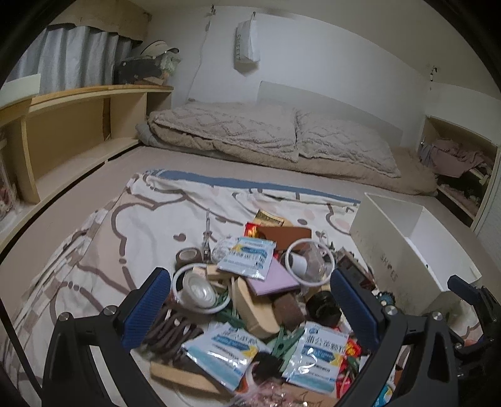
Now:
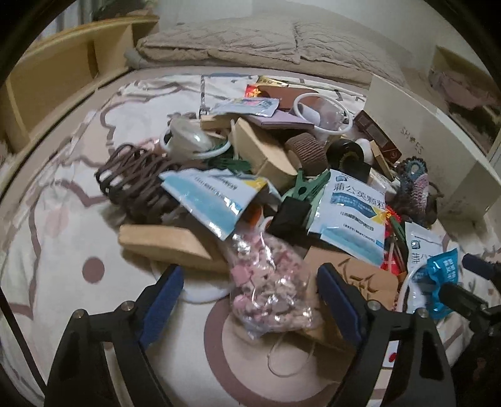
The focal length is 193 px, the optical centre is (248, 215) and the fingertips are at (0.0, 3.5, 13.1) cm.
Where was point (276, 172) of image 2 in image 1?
[263, 331]
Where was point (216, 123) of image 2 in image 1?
[219, 275]
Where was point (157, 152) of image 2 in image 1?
[172, 302]
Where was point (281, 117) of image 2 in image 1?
[273, 279]
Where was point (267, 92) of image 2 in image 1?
[264, 234]
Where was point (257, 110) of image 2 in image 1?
[254, 271]
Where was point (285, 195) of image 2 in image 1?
[268, 345]
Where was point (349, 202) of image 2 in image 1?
[314, 353]
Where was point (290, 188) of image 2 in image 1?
[273, 338]
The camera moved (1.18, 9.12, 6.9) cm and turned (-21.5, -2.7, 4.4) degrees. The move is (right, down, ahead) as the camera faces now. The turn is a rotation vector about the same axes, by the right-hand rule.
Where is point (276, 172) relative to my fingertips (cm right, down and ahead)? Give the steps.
Match in image 1: (263, 331)
Lens distortion: too large to triangulate
Depth ≈ 16.3 cm
Right of the camera = (x - centre x) · depth / focal length = (276 - 248) · 16.3 / 193 = 2.4 cm
Down from the camera = (y - centre y) · depth / focal length = (172 - 215) · 16.3 / 193 = -3.6 cm
From the fingertips = (right, down, depth) - fingertips = (2.4, -3.6, 16.3) - (0.0, 3.5, 13.1) = (2.4, -7.1, 3.2) cm
Between the fingers? no
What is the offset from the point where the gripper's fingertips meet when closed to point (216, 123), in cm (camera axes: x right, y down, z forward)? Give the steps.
Match in image 1: (219, 275)
Lens distortion: too large to triangulate
Depth ≈ 19.8 cm
Right of the camera ≈ -3.7 cm
Down from the camera ≈ -10.4 cm
From the fingertips = (right, down, depth) - fingertips = (-3.7, -10.4, 19.8) - (0.0, 3.5, 13.1) = (-3.7, -13.9, 6.7) cm
Between the fingers? no
